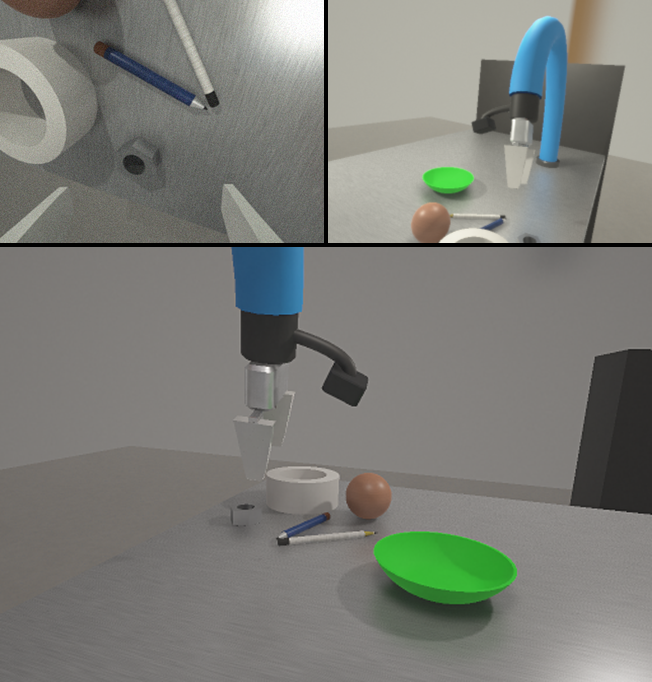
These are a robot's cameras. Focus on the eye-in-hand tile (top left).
[INFO] the marker at pixel (147, 75) depth: 18 cm.
[INFO] range to the nut at pixel (133, 165): 23 cm.
[INFO] the pen at pixel (192, 51) distance from viewpoint: 16 cm.
[INFO] Distance (pixel (173, 187), pixel (84, 110)): 12 cm.
[INFO] spatial distance the pen at pixel (192, 51) to the nut at pixel (133, 165): 13 cm.
[INFO] further back: pixel (197, 90) or pixel (3, 183): Pixel (3, 183).
[INFO] farther one between pixel (23, 4) and pixel (138, 44): Pixel (138, 44).
